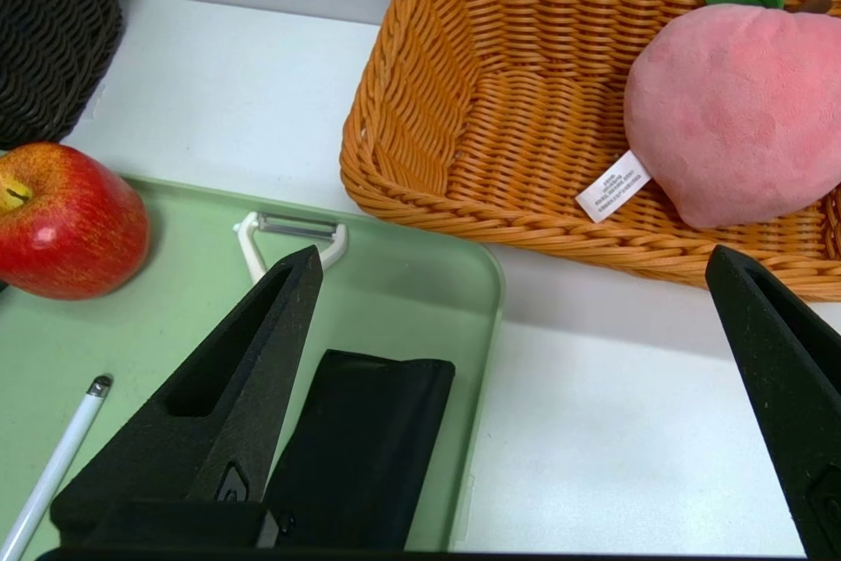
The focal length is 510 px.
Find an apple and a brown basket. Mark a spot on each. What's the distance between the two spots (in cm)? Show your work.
Apple: pixel (57, 223), depth ≈ 24.1 cm
Brown basket: pixel (483, 131), depth ≈ 32.2 cm
Offset in the image plane ≈ 21.8 cm
Depth offset = 32.2 − 24.1 = 8.1 cm
Straight-line distance = √(offset in the image plane² + depth offset²) = √(21.8² + 8.1²) = 23.3 cm
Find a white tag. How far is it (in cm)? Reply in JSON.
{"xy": [625, 178], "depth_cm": 28.9}
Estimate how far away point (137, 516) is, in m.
0.061
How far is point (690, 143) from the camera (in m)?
0.252
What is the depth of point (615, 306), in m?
0.308
